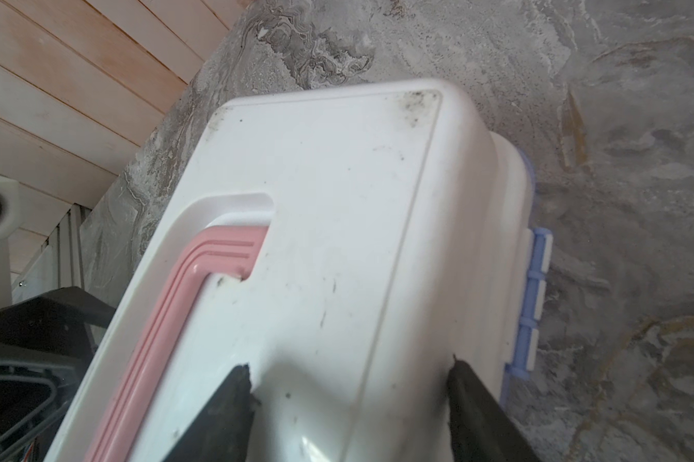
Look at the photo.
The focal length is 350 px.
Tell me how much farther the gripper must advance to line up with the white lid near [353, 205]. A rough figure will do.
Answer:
3 cm.
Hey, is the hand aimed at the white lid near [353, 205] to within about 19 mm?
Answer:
No.
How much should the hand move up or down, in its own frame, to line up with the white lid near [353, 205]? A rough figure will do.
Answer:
Up 4 cm.
